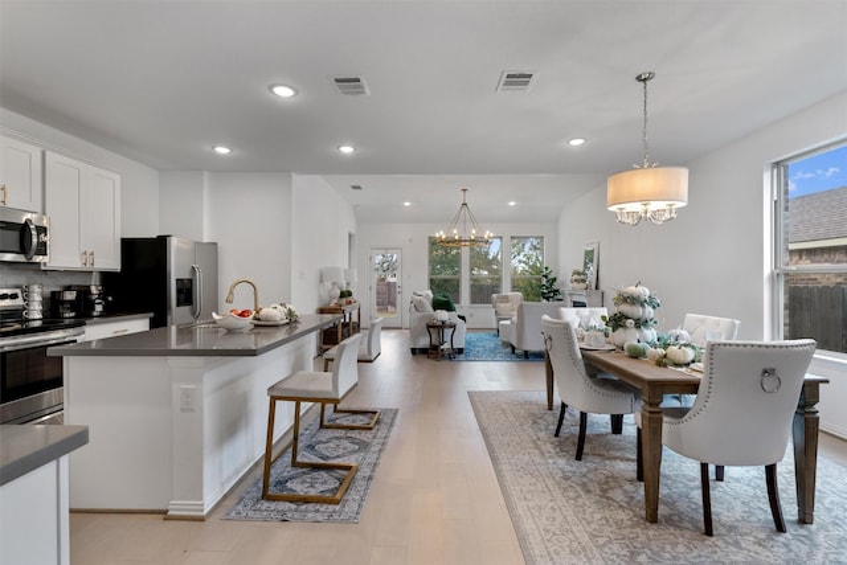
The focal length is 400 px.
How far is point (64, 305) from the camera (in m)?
3.71
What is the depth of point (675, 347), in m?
2.46
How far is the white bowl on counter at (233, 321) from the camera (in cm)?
274.8
